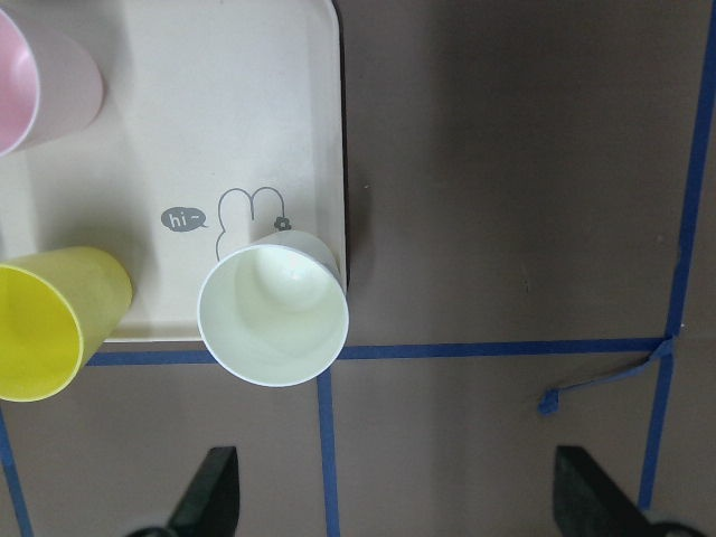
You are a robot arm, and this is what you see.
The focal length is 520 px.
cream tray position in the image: [225, 112]
